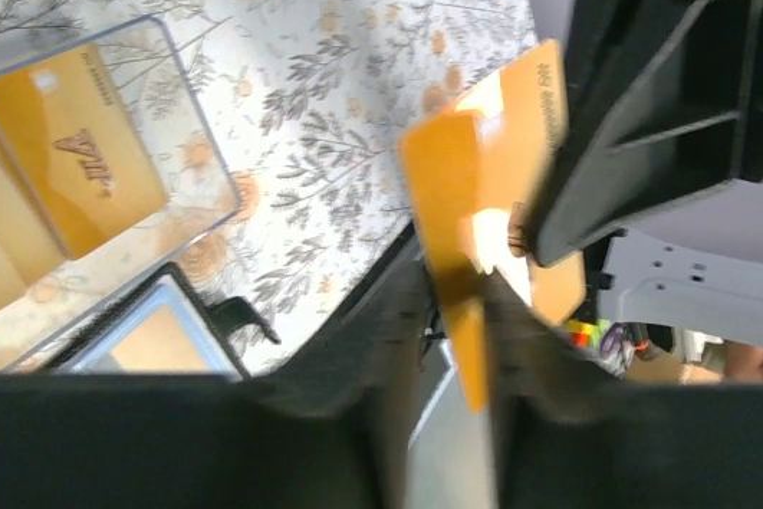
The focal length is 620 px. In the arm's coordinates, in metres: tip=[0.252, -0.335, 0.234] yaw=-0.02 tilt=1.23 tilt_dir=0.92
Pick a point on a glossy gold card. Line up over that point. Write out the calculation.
Glossy gold card: pixel (53, 107)
Going straight down, the gripper lands at: (448, 274)
Offset right in the image ≈ 0.009 m, ignoring height (the point only appears left of the landing spot because of the viewpoint)
Offset up in the image ≈ 0.055 m
Image right, in the arm's axes = (cos(yaw), sin(yaw)) = (cos(-0.02), sin(-0.02)) = (1.000, -0.020)
Image up, in the arm's axes = (-sin(yaw), cos(yaw)) = (0.020, 1.000)
Move = offset right × image right + offset up × image up = 0.009 × (1.000, -0.020) + 0.055 × (0.020, 1.000) = (0.010, 0.055) m
Goal = tip + move = (0.252, -0.335) + (0.010, 0.055) = (0.262, -0.280) m
Length of the move = √(0.010² + 0.055²) = 0.056 m
Lined up already (within 0.02 m)? 0.056 ≥ 0.02, so no
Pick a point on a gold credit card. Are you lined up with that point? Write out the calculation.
Gold credit card: pixel (477, 153)
Going straight down, the gripper lands at: (448, 274)
Offset right in the image ≈ -0.006 m, ignoring height (the point only appears right of the landing spot because of the viewpoint)
Offset up in the image ≈ 0.029 m
Image right, in the arm's axes = (cos(yaw), sin(yaw)) = (cos(-0.02), sin(-0.02)) = (1.000, -0.020)
Image up, in the arm's axes = (-sin(yaw), cos(yaw)) = (0.020, 1.000)
Move = offset right × image right + offset up × image up = -0.006 × (1.000, -0.020) + 0.029 × (0.020, 1.000) = (-0.005, 0.029) m
Goal = tip + move = (0.252, -0.335) + (-0.005, 0.029) = (0.247, -0.306) m
Length of the move = √((-0.005)² + 0.029²) = 0.029 m
Lined up (within 0.02 m)? 0.029 ≥ 0.02, so no
